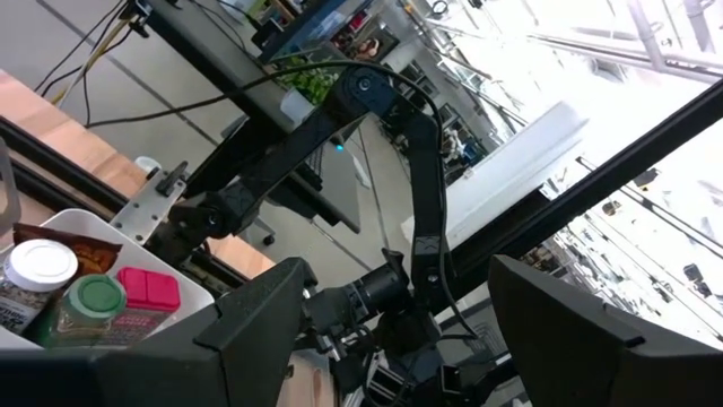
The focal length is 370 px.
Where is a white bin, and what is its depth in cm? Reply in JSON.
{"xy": [73, 221], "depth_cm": 39.4}
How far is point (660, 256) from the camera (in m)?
3.667
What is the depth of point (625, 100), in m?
3.588
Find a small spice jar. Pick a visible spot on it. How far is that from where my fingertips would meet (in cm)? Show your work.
Where the fingertips would meet: pixel (398, 271), depth ≈ 11.0 cm
Small spice jar: pixel (41, 260), depth ≈ 29.9 cm
Forward = object depth − fingertip depth = 29.9 − 11.0 = 18.9 cm
Right of the fingertips ≈ -27.7 cm
Down from the fingertips ≈ 2.5 cm
Distance = √(forward² + right² + down²) = √(18.9² + (-27.7)² + 2.5²) = 33.6 cm
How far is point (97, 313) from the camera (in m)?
0.308
